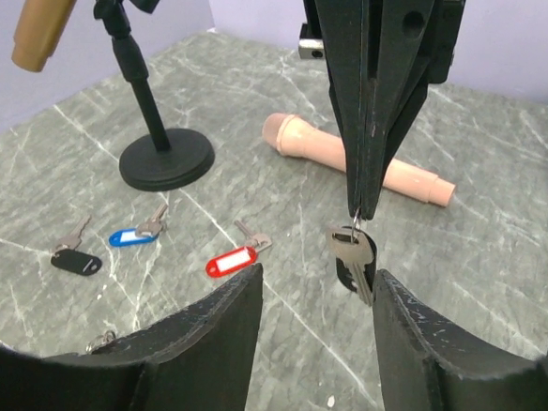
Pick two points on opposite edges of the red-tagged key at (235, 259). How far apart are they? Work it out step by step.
True size ≈ 4.9 cm
Edges: (206, 271), (256, 252)
Size in the image = √((256 − 206)² + (271 − 252)²) = 53 px
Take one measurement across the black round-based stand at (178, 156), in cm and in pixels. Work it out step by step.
True size ≈ 10.5 cm
Edges: (121, 173), (211, 147)
Size in the image = √((211 − 121)² + (173 − 147)²) = 94 px
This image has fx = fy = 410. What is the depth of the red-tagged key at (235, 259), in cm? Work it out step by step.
Distance = focal length × true size / size in the image = 410 × 4.9 / 53 = 37.9 cm
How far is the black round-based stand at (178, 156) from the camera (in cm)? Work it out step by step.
Distance = focal length × true size / size in the image = 410 × 10.5 / 94 = 45.8 cm
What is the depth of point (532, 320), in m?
0.339
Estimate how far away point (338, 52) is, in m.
0.157
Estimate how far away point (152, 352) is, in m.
0.072
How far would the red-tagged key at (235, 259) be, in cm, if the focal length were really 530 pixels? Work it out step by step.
Distance = focal length × true size / size in the image = 530 × 4.9 / 53 = 49.0 cm
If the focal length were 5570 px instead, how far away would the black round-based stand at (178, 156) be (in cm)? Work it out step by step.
Distance = focal length × true size / size in the image = 5570 × 10.5 / 94 = 622.2 cm
